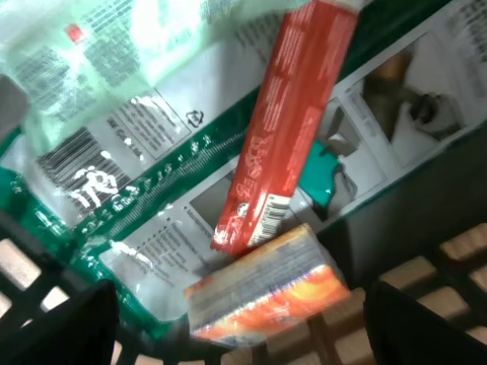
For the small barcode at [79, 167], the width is 3.4cm.
